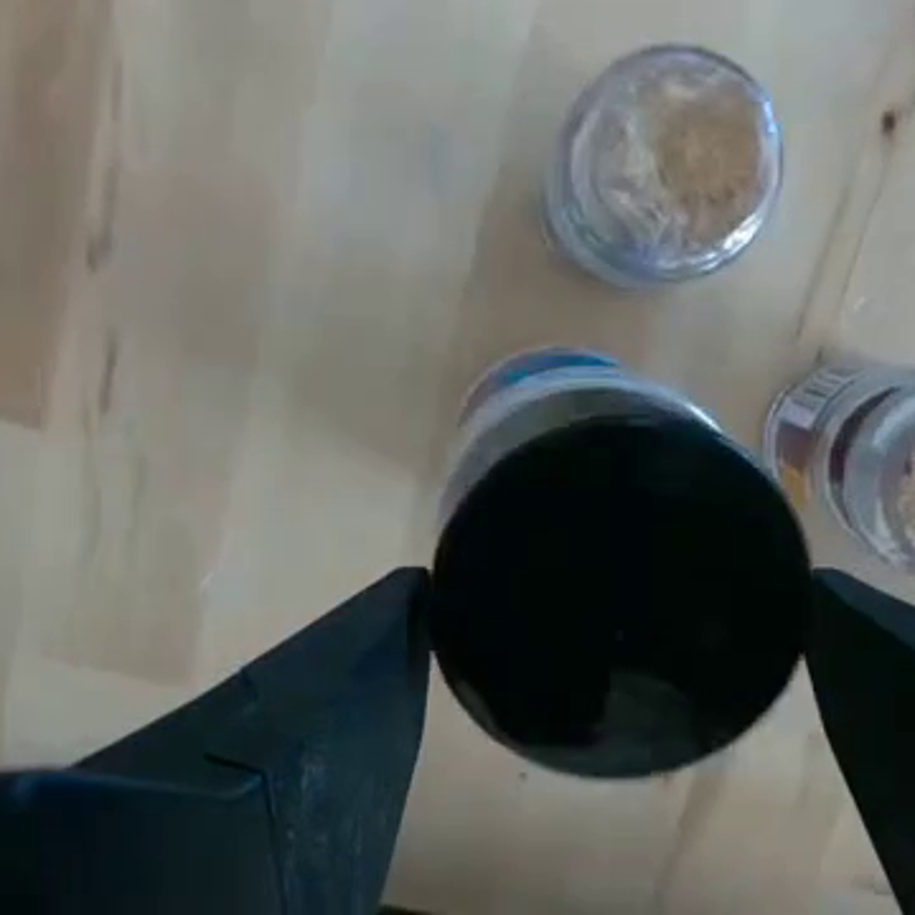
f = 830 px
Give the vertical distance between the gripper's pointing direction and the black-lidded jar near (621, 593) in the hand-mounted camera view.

0.6 centimeters up

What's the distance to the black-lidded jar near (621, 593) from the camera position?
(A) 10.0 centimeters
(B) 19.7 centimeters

(A)

